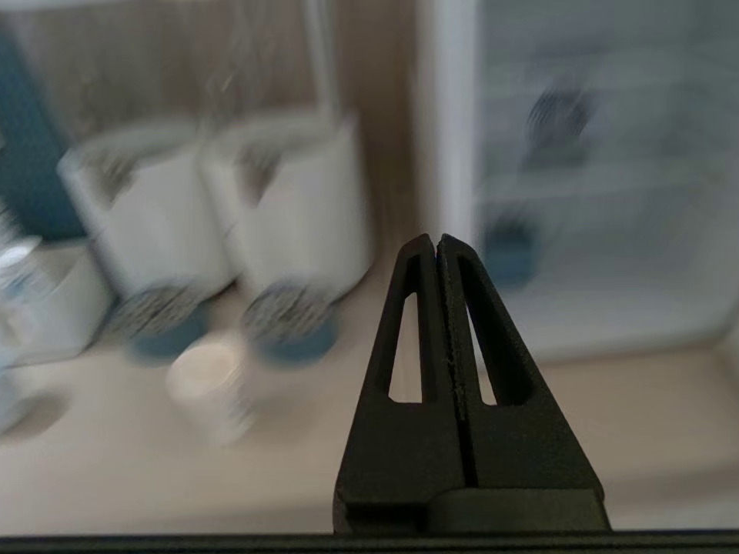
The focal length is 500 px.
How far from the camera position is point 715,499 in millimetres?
472

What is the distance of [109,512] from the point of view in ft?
1.755

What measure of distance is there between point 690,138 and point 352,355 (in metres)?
0.516

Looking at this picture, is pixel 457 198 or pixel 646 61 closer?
pixel 457 198

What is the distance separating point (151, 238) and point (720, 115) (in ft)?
2.446

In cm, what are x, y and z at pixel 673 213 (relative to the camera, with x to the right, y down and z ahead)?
(41.7, -8.8, 66.1)

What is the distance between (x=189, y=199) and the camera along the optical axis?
720 mm

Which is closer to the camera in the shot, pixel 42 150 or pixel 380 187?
pixel 42 150

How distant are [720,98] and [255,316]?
631 millimetres

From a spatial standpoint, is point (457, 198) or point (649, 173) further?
point (649, 173)

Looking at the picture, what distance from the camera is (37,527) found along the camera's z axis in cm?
51.6

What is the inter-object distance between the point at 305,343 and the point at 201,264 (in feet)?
0.761

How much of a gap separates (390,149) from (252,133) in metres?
0.407

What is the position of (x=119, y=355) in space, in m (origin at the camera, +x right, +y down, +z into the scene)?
(-0.356, 0.111, 0.735)

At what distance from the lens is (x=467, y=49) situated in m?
0.408

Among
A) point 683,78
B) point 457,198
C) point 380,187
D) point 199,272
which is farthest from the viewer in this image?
point 380,187

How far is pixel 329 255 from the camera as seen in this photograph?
72.6cm

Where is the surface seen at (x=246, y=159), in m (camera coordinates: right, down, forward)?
(-0.140, -0.136, 0.583)

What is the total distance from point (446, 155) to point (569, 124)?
0.983ft

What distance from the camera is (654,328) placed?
0.596 meters

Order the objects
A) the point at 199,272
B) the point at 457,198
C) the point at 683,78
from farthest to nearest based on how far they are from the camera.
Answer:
the point at 199,272, the point at 683,78, the point at 457,198

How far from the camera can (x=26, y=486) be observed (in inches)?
22.59

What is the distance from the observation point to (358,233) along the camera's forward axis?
0.756m
